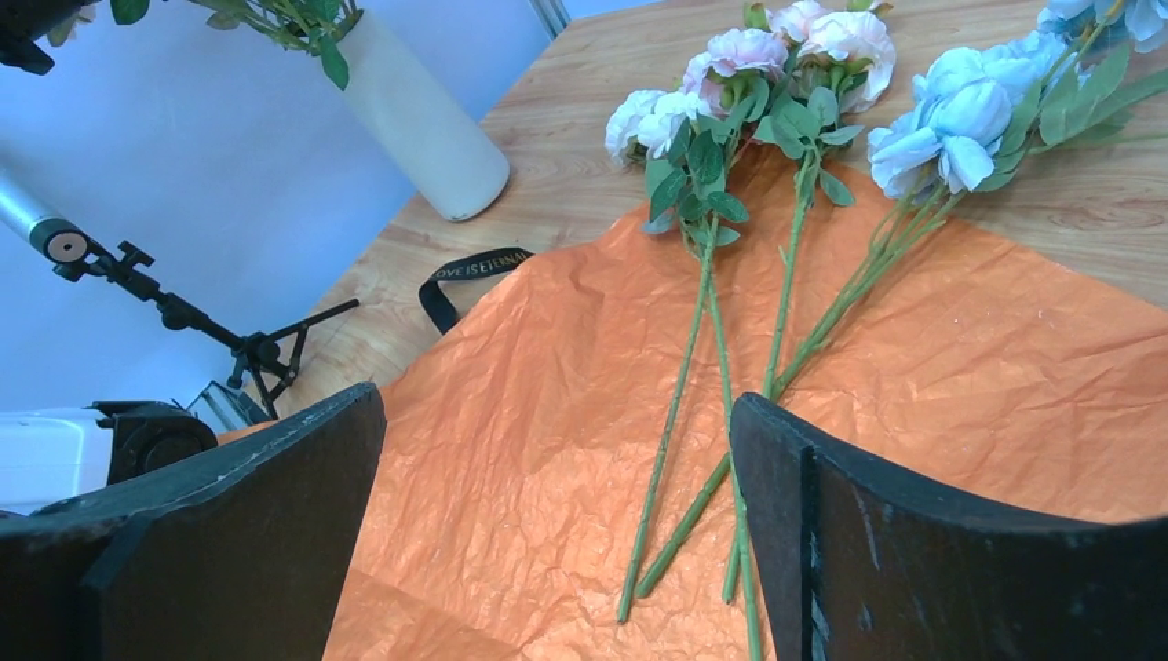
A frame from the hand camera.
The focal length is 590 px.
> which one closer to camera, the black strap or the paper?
the paper
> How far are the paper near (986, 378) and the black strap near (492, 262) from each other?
16.0 inches
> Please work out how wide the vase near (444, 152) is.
3.5 inches
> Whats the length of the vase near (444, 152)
8.1 inches
